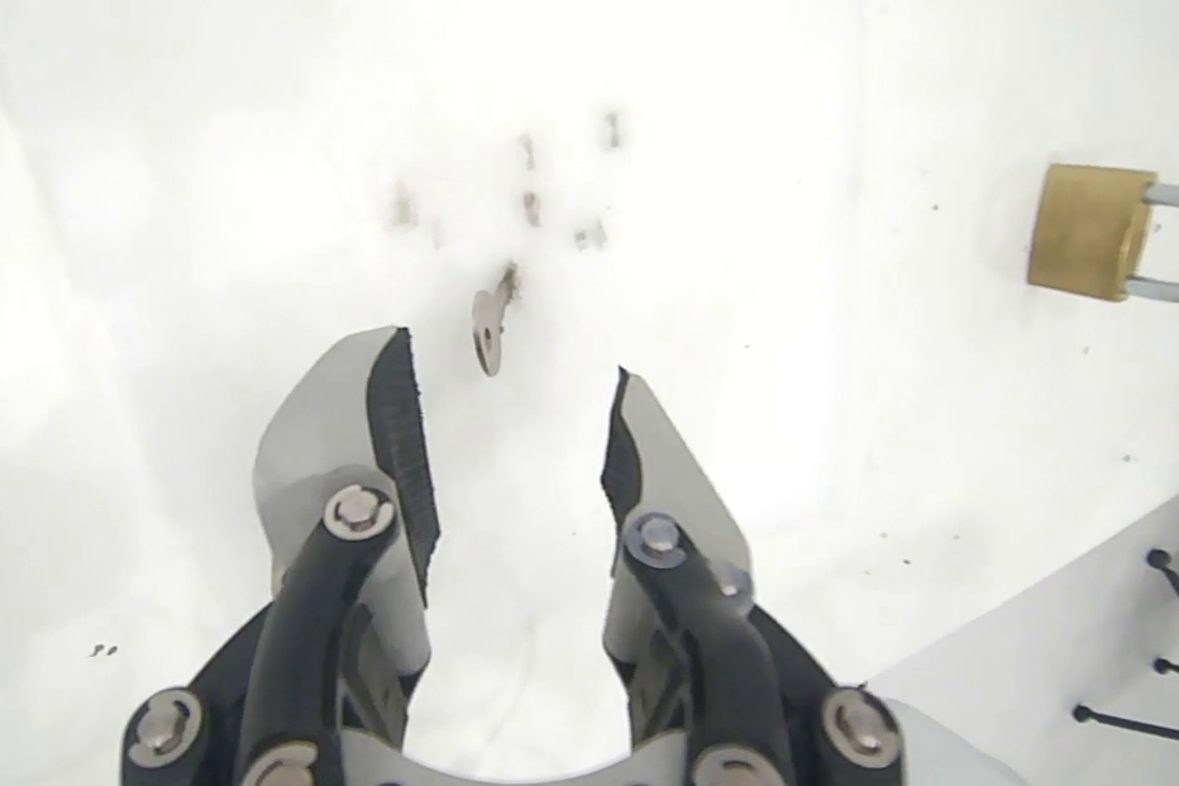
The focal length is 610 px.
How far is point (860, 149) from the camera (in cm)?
18.1
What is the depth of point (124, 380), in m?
0.14
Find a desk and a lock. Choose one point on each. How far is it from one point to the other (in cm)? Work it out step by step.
Desk: at (146, 33), depth ≈ 11.5 cm
Lock: at (1092, 233), depth ≈ 20.0 cm
Gap across the image ≈ 27.3 cm
Depth gap = 20.0 - 11.5 = 8.5 cm
Straight-line distance = √(gap across the image² + depth gap²) = √(27.3² + 8.5²) = 28.6 cm
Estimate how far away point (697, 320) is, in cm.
18.2
